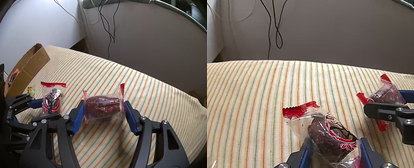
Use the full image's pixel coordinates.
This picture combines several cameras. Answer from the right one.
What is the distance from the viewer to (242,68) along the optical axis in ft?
0.675

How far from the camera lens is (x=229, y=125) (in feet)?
0.434

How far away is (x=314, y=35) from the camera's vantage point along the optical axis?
0.511m

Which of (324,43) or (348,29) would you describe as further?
(324,43)

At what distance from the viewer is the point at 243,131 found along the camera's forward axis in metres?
0.130

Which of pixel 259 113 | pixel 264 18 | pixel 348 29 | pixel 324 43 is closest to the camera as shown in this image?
pixel 259 113

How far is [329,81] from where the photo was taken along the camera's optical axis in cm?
20.4

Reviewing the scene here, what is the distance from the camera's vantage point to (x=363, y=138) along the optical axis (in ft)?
0.329

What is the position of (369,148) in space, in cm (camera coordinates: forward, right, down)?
(8.4, 4.3, 4.8)

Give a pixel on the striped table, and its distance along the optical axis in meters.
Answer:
(251, 92), 0.170 meters

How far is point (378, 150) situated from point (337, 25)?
473 millimetres

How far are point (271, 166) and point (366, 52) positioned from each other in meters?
0.588

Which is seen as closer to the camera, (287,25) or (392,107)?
(392,107)

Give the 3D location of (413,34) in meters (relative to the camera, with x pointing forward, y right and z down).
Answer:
(0.480, 0.476, -0.271)

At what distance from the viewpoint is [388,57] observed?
0.577m

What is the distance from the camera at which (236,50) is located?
532mm

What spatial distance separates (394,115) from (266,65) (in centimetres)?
19.9

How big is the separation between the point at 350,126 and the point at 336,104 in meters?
0.036
